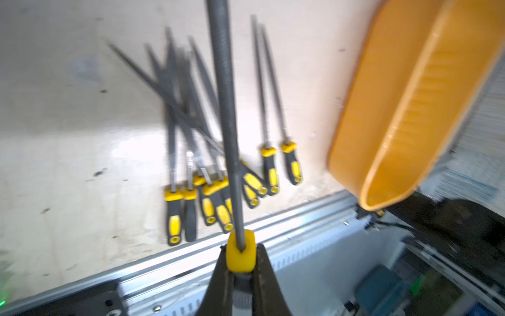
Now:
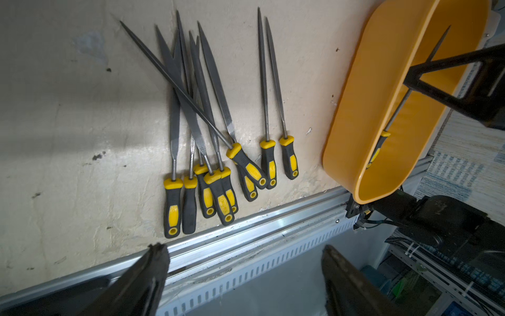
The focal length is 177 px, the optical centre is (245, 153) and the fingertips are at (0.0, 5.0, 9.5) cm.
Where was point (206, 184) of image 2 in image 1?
[205, 195]
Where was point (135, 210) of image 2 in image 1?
[138, 220]
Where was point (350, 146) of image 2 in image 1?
[356, 151]
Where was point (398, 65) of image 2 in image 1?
[407, 68]
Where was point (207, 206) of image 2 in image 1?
[208, 215]
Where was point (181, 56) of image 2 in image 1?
[174, 71]
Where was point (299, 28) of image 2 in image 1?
[299, 31]
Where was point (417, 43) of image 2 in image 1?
[428, 44]
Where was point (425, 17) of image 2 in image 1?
[434, 19]
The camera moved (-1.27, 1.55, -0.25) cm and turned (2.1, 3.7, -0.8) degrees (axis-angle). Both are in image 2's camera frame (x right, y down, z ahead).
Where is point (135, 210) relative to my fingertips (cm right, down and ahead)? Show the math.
Match in image 1: (138, 220)
Lens distortion: small
With the camera's turn undone = (138, 220) rotated by (-2.1, -3.7, 0.8) degrees = (119, 229)
Parallax in y = 229 - 210 = 19 px
Pixels from centre = 229 - 153 = 76 px
Depth = (focal length * move down - pixels from centre * move ahead) / parallax = (177 * 1.55 - 76 * (-0.25)) / 19 = (274.35 - (-19)) / 19 = 293.35 / 19 = 15.4 cm
Right of the camera ~ -9.6 cm
Down from the camera ~ 4.6 cm
Offset = (right, down, depth) - fingertips = (-9.6, 4.6, 15.4) - (0.0, 5.0, 9.5) = (-9.6, -0.4, 5.9) cm
Between the fingers? no
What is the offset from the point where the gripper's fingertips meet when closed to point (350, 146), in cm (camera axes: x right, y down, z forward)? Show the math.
Match in image 1: (356, 151)
Lens distortion: small, but non-square pixels can throw off triangulation
Depth by eye ~ 21.5 cm
Right of the camera = (x - centre x) * depth / focal length = (350 - 245) * 21.5 / 177 = 12.8 cm
Down from the camera = (y - centre y) * depth / focal length = (146 - 153) * 21.5 / 177 = -0.9 cm
Offset = (right, down, depth) - fingertips = (12.8, -0.9, 21.5) - (0.0, 5.0, 9.5) = (12.8, -5.9, 12.0) cm
Between the fingers? no
